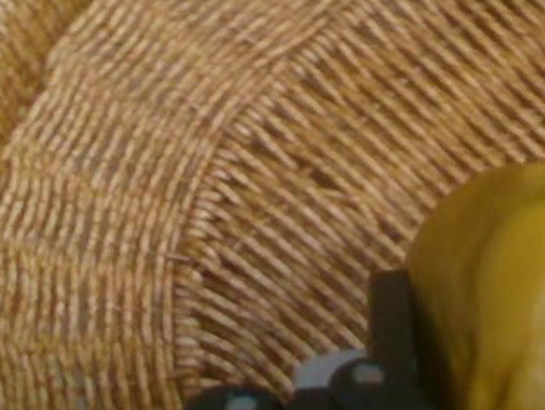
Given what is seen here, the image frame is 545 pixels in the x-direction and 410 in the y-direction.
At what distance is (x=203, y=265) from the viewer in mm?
286

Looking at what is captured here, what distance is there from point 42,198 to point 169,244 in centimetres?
3.4

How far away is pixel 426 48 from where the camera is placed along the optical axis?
0.298 m

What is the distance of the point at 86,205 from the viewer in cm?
27.7

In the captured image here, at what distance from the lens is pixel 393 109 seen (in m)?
0.294

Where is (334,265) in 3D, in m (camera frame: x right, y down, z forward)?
(0.016, 0.016, 0.285)

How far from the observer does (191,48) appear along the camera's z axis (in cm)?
28.9

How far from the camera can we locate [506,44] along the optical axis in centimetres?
29.6

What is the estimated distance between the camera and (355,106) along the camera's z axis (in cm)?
29.5

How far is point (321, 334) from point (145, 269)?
4.7 cm

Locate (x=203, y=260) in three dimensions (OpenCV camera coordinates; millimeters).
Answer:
(-18, 14, 286)

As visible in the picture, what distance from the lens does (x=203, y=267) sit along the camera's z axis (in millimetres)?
286

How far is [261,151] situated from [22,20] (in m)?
0.070

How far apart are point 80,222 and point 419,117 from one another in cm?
9.3

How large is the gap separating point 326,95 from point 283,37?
0.78 inches

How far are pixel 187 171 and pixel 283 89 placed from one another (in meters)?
0.034

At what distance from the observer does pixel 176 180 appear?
0.942ft

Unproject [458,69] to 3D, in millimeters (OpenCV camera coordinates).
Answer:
(51, -37, 295)
